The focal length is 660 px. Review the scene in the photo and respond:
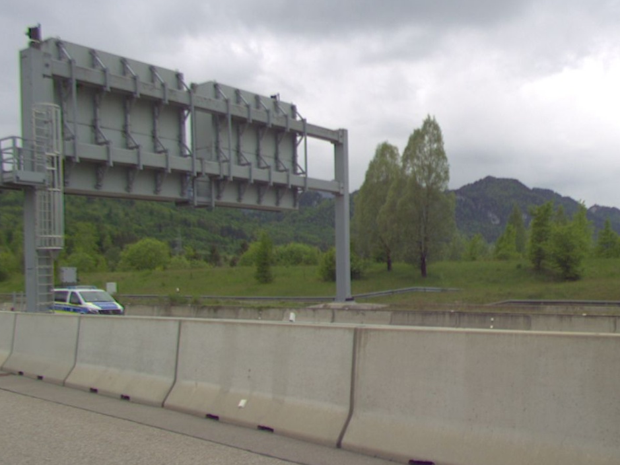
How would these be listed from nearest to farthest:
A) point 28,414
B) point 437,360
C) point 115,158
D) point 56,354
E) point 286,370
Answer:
point 437,360, point 286,370, point 28,414, point 56,354, point 115,158

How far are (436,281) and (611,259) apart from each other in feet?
61.1

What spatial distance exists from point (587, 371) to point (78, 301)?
3272 centimetres

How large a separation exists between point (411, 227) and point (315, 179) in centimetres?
2820

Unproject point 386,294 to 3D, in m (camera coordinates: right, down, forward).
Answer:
(6.12, 4.81, 52.20)

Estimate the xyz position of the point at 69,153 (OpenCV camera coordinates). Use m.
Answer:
(-7.65, -2.44, 23.49)

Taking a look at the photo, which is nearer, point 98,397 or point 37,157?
point 98,397

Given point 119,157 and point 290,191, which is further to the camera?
point 290,191

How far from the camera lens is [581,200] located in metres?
67.4

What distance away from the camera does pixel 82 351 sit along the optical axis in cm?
1158

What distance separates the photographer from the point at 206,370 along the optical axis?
8481mm

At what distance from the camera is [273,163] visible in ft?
102

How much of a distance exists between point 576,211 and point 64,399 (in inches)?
2562

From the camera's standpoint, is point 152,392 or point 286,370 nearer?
point 286,370

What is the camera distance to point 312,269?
78.3 metres

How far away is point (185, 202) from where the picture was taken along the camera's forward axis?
28.1 m

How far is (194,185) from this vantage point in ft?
90.7

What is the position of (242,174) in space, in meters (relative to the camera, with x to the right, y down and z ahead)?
(-2.70, -2.32, 28.82)

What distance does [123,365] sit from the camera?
33.6 ft

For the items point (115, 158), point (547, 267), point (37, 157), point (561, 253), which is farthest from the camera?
point (547, 267)

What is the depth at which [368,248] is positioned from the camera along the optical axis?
66.7 meters

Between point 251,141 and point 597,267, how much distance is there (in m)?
40.4

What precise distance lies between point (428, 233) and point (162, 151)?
35855 mm
